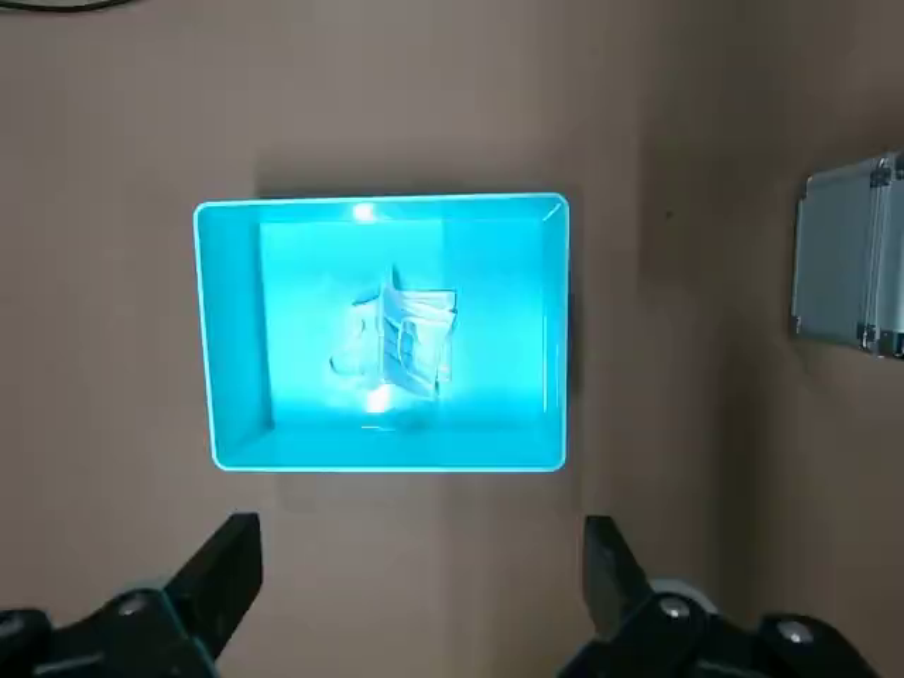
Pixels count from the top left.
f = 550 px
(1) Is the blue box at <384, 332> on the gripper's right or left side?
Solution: left
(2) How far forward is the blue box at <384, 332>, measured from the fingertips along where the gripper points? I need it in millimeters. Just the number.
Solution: 410
